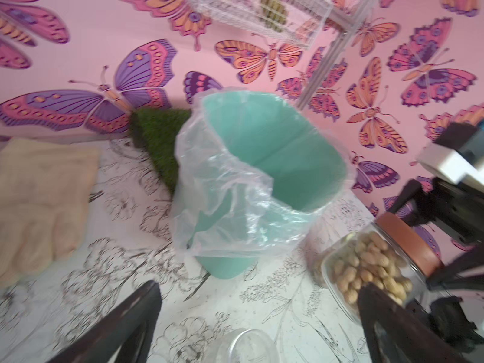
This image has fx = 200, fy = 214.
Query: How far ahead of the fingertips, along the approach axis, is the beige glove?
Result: 21.6 cm
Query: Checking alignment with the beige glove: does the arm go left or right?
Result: left
